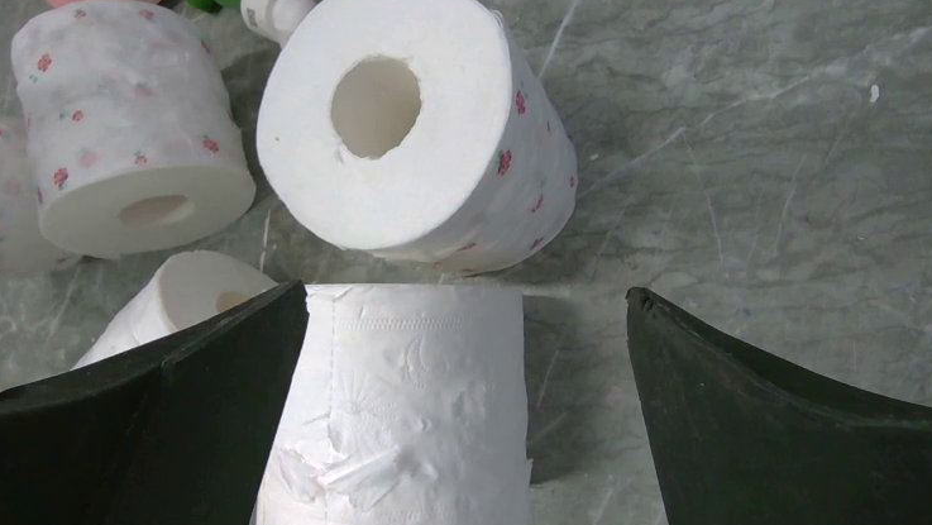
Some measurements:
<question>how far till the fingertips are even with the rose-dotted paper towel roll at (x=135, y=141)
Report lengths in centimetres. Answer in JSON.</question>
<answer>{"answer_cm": 13.4}</answer>
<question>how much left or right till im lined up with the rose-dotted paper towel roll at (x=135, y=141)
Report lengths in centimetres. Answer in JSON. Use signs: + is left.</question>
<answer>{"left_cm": 17.5}</answer>
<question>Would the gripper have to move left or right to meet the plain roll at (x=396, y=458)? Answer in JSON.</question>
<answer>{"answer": "left"}</answer>
